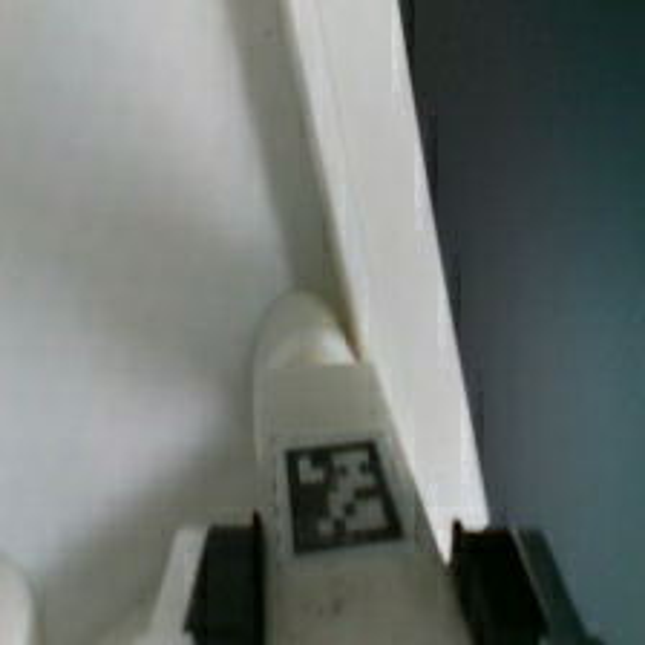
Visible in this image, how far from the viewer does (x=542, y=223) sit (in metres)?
0.170

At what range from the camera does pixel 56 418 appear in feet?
0.469

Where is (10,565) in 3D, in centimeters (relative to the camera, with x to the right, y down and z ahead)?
(-10.1, 4.4, 14.4)

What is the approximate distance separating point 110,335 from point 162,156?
0.117ft

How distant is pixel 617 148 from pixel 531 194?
36 millimetres

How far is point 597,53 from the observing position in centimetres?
16.4

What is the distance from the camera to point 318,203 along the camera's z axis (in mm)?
148

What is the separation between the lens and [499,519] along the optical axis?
186 millimetres

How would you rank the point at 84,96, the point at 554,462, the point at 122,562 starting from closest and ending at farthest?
the point at 84,96 < the point at 122,562 < the point at 554,462

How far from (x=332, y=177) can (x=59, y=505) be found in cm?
10.7

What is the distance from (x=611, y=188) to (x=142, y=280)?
0.170 metres

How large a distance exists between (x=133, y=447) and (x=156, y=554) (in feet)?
0.076

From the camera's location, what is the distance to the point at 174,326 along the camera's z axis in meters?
0.146

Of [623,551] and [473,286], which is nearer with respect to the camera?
[473,286]

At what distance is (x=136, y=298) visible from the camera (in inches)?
5.59

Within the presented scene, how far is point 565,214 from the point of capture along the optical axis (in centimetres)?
17.1

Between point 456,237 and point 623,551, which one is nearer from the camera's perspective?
point 456,237

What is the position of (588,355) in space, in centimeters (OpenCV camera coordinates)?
(10.5, 0.9, 18.3)

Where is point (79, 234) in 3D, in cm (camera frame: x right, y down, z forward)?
(-7.4, -1.4, 13.6)

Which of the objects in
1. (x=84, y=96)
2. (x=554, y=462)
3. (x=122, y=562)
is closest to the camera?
(x=84, y=96)

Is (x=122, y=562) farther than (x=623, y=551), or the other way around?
(x=623, y=551)

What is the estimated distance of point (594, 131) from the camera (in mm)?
169

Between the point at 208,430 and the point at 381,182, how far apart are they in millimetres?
74
